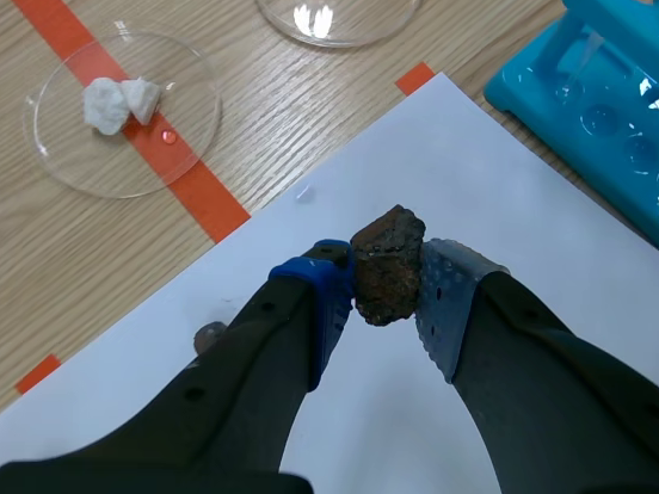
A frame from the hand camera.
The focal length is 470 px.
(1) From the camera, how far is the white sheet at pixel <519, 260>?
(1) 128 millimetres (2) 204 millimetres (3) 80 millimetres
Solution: 2
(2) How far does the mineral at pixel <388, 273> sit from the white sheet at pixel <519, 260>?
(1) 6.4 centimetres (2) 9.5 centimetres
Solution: 2
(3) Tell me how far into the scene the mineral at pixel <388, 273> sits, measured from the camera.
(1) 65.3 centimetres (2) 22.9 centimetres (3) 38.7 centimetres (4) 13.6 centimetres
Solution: 4
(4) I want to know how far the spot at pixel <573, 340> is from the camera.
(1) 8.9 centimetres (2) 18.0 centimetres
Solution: 1
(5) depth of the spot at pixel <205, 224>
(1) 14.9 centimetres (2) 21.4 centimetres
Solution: 2
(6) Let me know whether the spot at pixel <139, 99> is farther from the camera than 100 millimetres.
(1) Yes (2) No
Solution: 1
